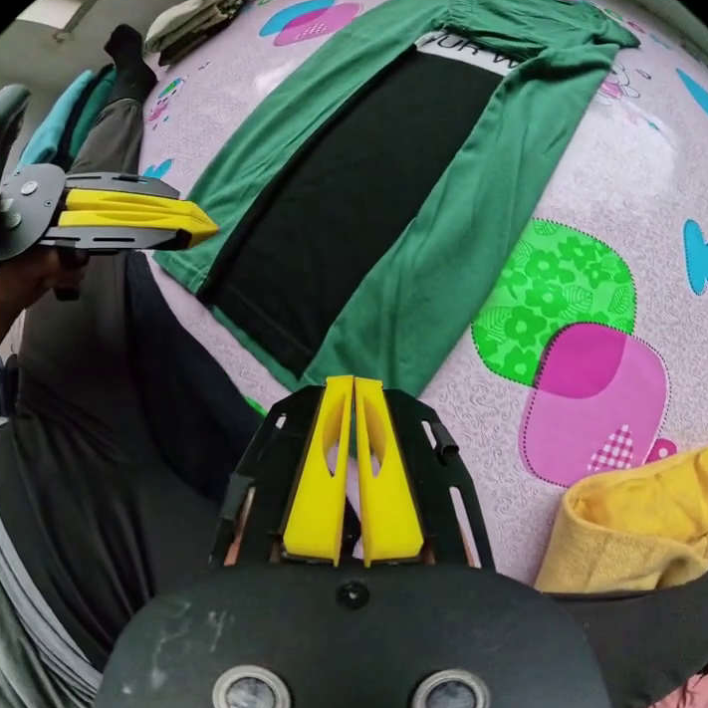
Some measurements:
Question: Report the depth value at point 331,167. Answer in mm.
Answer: 237 millimetres

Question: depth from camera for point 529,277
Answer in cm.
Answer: 19.0 centimetres

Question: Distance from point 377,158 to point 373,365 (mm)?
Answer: 189 millimetres

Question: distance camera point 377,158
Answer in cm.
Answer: 22.3 centimetres

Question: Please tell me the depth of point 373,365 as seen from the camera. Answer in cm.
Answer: 22.2 centimetres

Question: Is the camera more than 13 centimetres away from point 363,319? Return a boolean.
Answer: true

